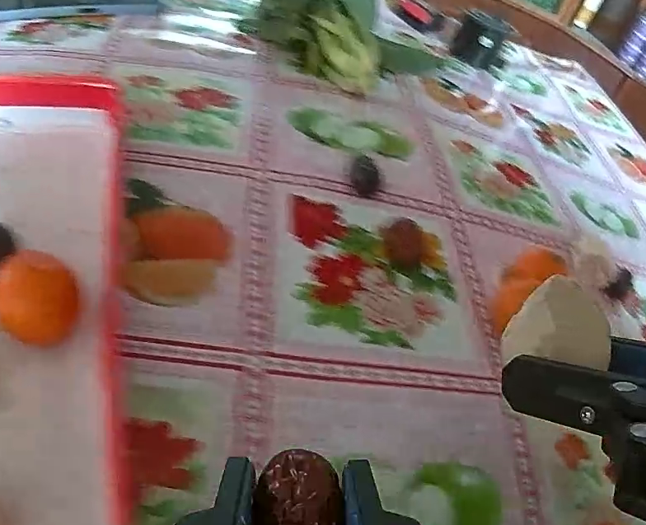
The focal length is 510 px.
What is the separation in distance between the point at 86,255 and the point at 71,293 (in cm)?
4.3

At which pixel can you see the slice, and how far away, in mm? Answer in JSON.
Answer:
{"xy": [556, 321], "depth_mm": 149}

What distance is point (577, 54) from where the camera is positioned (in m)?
1.313

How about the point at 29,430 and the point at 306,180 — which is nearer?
the point at 29,430

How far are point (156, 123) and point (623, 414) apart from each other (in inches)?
11.08

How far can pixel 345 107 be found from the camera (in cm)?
36.6

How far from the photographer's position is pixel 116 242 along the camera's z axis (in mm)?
181

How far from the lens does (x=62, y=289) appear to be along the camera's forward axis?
0.162m

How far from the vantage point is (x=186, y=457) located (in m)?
0.162

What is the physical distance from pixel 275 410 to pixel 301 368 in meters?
0.023

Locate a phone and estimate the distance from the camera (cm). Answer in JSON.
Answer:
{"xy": [74, 1], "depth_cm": 37.5}

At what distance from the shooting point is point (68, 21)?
367 mm

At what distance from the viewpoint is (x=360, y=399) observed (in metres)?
0.201

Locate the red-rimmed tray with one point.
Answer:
[106,246]

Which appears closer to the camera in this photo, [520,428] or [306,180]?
[520,428]

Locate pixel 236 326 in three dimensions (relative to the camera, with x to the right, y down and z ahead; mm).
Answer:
(-36, 26, 207)

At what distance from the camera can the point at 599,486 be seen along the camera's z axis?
207 millimetres

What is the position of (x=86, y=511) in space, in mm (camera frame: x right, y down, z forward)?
(-75, 76, 134)

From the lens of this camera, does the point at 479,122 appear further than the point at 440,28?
No

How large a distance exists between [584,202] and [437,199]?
0.177 m
